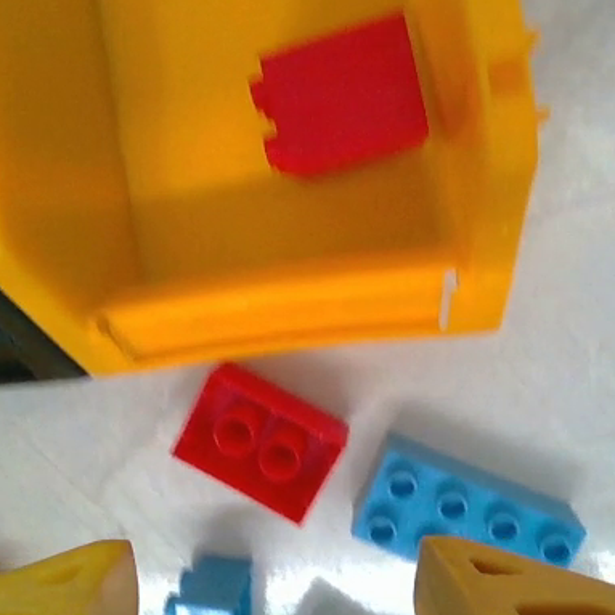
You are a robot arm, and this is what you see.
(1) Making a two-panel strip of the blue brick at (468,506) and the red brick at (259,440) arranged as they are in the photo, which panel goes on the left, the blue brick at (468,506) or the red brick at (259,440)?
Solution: The red brick.
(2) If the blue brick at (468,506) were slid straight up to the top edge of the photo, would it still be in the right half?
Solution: Yes.
